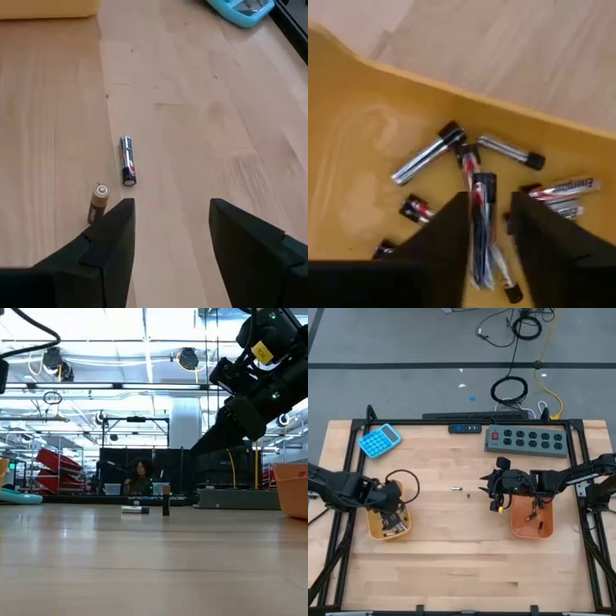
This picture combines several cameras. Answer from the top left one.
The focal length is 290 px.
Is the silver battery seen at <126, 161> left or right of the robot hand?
left

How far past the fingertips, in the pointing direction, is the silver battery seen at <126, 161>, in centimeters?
about 11.3 centimeters

